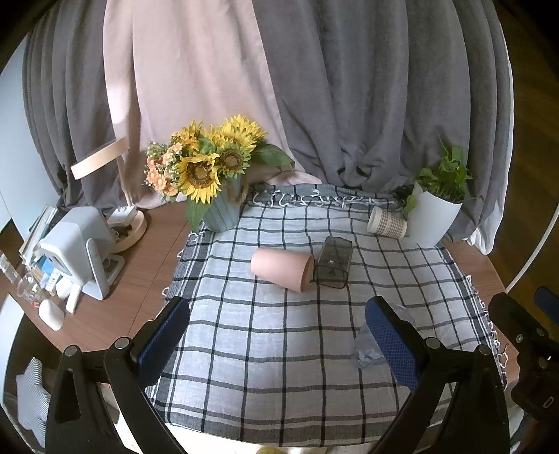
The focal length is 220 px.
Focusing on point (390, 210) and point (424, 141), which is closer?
point (424, 141)

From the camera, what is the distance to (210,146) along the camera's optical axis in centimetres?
35.8

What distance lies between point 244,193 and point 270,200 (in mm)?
125

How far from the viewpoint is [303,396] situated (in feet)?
0.82

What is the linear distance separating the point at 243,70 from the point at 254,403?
64.2cm

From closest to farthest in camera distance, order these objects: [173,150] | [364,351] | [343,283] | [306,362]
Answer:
1. [364,351]
2. [306,362]
3. [173,150]
4. [343,283]

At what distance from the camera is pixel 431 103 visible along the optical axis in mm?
352

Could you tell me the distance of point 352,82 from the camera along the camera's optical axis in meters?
0.39

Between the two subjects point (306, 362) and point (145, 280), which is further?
point (145, 280)

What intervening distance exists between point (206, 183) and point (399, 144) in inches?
18.41

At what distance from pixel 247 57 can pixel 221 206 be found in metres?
0.38

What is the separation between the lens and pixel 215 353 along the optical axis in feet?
1.00

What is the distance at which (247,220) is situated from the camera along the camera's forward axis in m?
0.56

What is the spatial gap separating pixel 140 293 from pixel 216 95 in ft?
1.67

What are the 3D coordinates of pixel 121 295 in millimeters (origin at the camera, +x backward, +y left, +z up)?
(-386, 359, -133)

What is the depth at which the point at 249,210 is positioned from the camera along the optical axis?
602 mm

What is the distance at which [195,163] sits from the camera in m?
0.34

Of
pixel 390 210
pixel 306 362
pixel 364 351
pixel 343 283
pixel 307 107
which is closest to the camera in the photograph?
pixel 364 351

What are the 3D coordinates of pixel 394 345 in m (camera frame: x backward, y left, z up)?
(-0.073, -0.050, -0.046)

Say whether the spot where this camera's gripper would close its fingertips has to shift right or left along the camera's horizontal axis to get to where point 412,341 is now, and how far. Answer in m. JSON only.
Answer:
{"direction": "right", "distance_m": 0.054}

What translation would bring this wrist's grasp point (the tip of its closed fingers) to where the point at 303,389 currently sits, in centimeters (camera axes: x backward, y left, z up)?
(-12.9, -4.0, -19.1)

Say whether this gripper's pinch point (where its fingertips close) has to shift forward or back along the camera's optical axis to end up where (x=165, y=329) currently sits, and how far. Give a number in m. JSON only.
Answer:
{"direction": "back", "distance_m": 0.053}

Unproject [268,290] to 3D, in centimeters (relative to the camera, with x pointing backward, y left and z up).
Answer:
(-40.1, 1.7, -10.0)

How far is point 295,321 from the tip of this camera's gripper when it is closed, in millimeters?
247

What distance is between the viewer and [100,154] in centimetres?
33.3

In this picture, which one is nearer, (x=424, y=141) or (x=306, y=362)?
(x=306, y=362)
